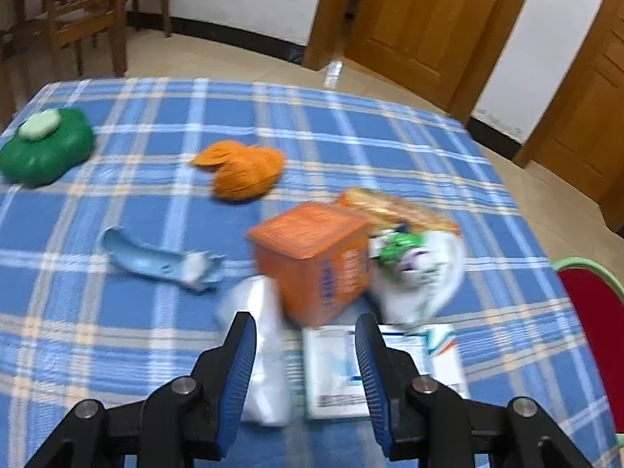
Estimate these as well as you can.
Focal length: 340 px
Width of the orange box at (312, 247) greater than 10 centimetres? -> No.
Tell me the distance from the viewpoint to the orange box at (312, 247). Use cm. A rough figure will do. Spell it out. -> Fifteen centimetres.
